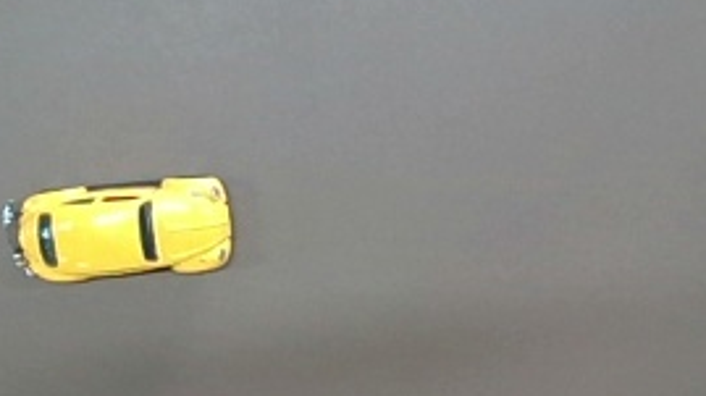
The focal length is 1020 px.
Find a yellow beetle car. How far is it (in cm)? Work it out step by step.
Pixel: (122, 229)
Opposite edges: (10, 238), (230, 221)
Apparent size = √((230 − 10)² + (238 − 221)²) = 221 px
Real size ≈ 11.2 cm
Distance = focal length × real size / apparent size = 1020 × 11.2 / 221 = 51.7 cm
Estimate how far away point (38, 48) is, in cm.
50.6
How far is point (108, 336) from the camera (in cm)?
53.4
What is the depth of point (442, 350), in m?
0.536
